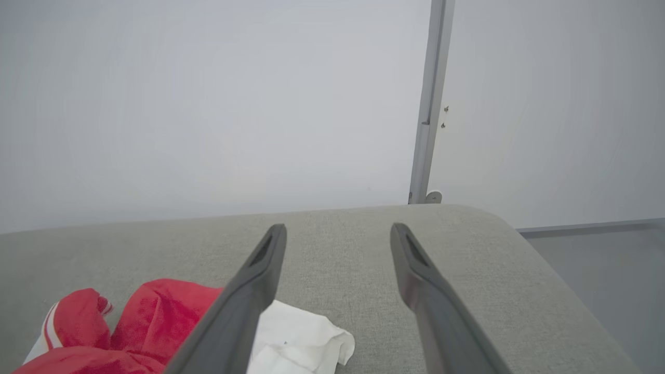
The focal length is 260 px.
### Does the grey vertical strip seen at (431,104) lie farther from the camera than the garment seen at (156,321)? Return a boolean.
true

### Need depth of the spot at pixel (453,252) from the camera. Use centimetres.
Its depth is about 36.7 centimetres.

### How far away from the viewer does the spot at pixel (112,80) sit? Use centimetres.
Close to 47.6 centimetres.

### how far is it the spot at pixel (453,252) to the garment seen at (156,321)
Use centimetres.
My estimate is 36.5 centimetres.

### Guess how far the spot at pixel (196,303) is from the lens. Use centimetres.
Somewhere near 26.0 centimetres.

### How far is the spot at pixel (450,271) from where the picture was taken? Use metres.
I'd estimate 0.334 metres.

